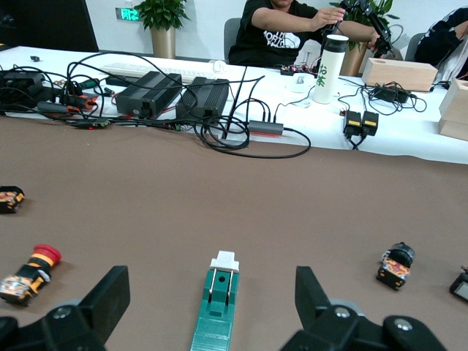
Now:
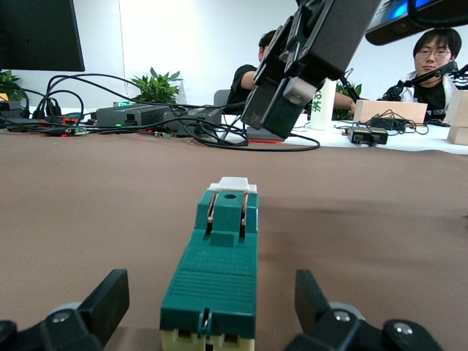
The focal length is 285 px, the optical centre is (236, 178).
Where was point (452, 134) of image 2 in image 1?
[441, 123]
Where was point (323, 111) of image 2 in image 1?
[328, 85]
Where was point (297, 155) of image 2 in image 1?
[288, 164]
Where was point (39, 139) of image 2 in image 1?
[73, 135]
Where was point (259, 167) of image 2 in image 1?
[253, 187]
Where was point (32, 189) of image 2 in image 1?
[91, 221]
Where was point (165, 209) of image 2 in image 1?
[183, 249]
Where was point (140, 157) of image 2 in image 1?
[160, 170]
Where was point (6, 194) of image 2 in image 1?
[77, 229]
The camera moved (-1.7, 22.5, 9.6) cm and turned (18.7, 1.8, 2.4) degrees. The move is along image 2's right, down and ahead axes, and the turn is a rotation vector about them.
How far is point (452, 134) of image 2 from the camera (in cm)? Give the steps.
Match in image 1: (441, 123)
Lens distortion: small
Corrected for the turn = (441, 123) rotated by (-18.7, -1.8, -2.4) degrees = (425, 209)
Disparity in y = 209 - 134 = 75 px
Pixels from centre = 209 - 178 = 31 px
Depth = (focal length × move down - pixels from centre × move ahead) / disparity = (285 × 22.5 - 31 × 9.6) / 75 = (6412.5 - 297.6) / 75 = 6114.9 / 75 = 81.5 cm
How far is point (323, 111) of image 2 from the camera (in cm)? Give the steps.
Match in image 1: (328, 85)
Lens distortion: small
Corrected for the turn = (328, 85) rotated by (-18.7, -1.8, -2.4) degrees = (312, 178)
Disparity in y = 178 - 111 = 67 px
Pixels from centre = 178 - 178 = 0 px
Depth = (focal length × move down - pixels from centre × move ahead) / disparity = (285 × 22.5 - 0 × 9.6) / 67 = (6412.5 - 0) / 67 = 6412.5 / 67 = 95.7 cm
